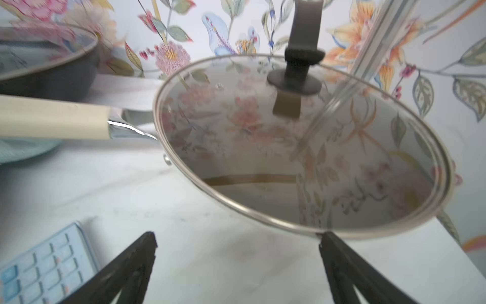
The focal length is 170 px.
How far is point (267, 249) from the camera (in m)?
0.171
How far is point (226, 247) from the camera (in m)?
0.170
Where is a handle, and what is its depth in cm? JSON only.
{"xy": [75, 122], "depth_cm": 13.8}
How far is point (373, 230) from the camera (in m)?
0.102
